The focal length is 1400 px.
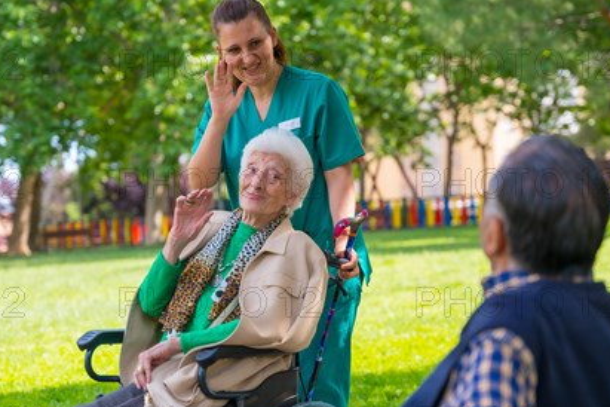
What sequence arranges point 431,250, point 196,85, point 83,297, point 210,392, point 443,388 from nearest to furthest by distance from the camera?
point 443,388, point 210,392, point 83,297, point 431,250, point 196,85

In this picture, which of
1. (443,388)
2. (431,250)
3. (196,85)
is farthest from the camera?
(196,85)

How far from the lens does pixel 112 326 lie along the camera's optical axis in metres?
13.7

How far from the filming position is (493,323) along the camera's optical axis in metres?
2.41

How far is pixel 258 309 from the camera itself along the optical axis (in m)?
4.22

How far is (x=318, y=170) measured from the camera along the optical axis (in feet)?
16.4

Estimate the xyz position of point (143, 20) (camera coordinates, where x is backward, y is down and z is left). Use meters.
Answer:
(-31.16, -4.08, 3.60)

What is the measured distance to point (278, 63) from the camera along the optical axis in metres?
5.02

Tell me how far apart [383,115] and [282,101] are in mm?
35851

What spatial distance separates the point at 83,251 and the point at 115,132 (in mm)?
3429

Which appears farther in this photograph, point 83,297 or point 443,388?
point 83,297

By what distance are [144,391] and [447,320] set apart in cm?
870

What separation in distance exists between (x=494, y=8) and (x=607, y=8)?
1.98 meters

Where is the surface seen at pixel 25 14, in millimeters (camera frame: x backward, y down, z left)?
(-29092, -3944, 5814)

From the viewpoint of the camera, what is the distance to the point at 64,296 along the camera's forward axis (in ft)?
58.3

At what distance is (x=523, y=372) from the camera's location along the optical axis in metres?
2.38

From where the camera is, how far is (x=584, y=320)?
253 centimetres

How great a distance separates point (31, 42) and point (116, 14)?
254 centimetres

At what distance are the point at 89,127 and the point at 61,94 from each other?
122 centimetres

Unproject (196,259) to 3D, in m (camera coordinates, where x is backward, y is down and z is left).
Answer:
(-4.59, 0.18, 0.36)

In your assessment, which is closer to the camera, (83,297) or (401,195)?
(83,297)

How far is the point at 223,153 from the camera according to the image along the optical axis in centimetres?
509

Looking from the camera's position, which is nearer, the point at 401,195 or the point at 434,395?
the point at 434,395
